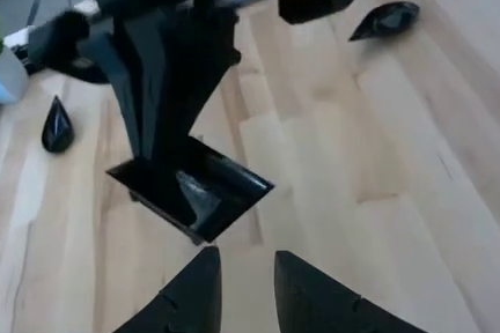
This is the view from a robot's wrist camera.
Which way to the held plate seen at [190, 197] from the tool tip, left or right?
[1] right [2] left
[2] left
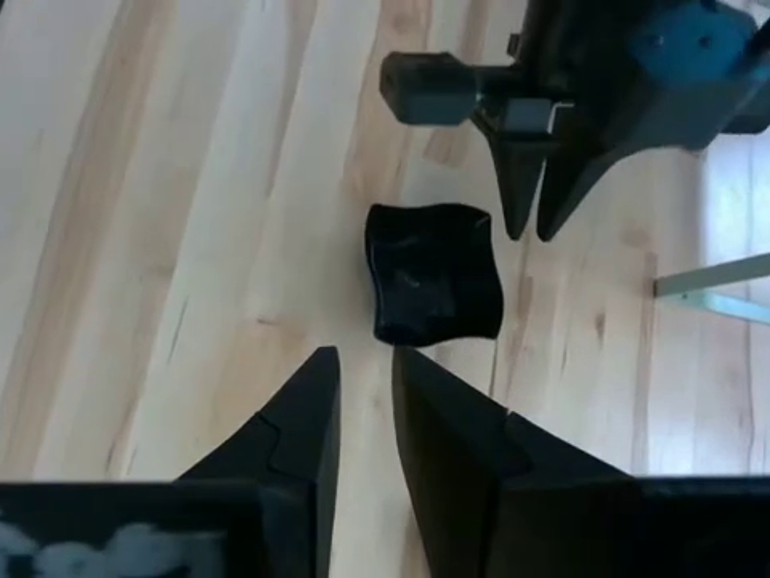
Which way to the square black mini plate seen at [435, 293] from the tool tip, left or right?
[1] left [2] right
[2] right
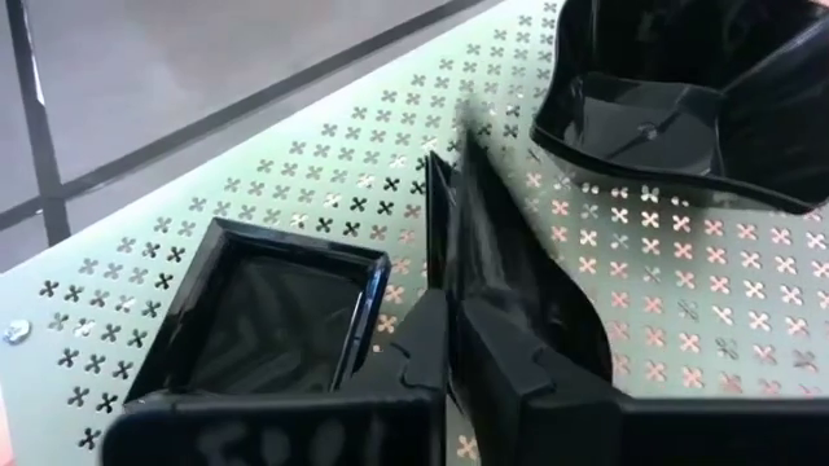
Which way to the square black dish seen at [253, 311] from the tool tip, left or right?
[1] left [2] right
[1] left
